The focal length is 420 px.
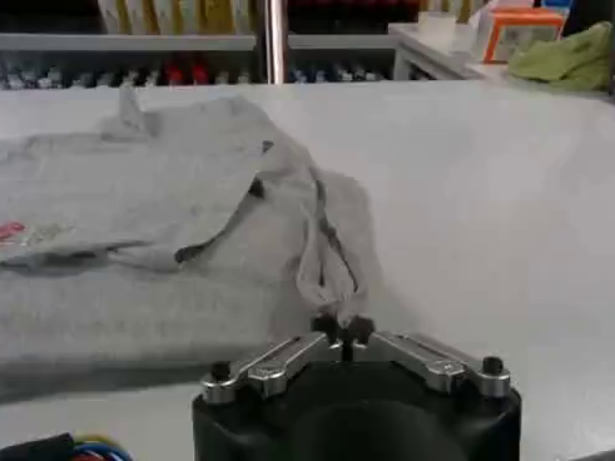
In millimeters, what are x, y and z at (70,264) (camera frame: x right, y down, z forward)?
(-150, 22, 271)

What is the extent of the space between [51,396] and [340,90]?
0.538 metres

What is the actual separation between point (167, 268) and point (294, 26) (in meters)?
1.220

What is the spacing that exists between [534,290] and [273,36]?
3.645 feet

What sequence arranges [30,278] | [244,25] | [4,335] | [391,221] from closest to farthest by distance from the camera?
[4,335]
[30,278]
[391,221]
[244,25]

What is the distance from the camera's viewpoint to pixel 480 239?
1.042ft

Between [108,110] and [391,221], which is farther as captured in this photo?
[108,110]

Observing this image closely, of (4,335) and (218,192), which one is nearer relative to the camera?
(4,335)

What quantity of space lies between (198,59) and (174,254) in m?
1.346

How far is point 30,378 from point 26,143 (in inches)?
12.40

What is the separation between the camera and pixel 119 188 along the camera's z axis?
366 millimetres

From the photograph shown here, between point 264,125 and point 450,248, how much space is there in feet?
0.874

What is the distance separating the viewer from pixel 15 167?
15.62 inches

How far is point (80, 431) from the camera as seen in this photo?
189mm

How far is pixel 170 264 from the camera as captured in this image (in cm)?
26.6

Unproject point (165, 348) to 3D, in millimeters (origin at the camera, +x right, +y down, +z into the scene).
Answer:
(-71, 59, 211)

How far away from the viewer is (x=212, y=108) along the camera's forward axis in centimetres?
51.8

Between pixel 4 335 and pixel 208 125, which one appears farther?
pixel 208 125

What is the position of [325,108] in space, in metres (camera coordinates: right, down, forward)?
(0.024, -0.163, 0.558)

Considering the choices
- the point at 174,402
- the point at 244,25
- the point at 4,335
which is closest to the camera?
the point at 174,402

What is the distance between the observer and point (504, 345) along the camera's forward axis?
23.2 centimetres

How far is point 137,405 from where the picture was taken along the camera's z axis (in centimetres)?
20.0

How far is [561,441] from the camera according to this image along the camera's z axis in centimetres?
18.4
